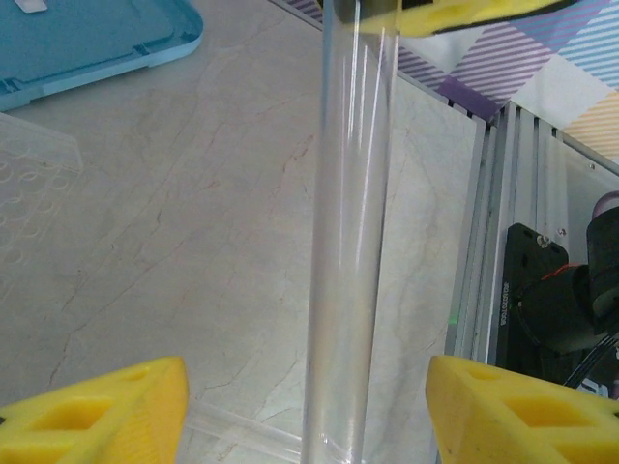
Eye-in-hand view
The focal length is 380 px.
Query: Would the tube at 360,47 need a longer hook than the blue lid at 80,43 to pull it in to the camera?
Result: No
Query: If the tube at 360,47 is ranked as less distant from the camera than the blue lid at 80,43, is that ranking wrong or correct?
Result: Correct
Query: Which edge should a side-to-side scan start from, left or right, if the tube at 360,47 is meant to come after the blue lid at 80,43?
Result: Left
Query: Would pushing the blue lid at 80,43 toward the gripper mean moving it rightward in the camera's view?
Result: Yes
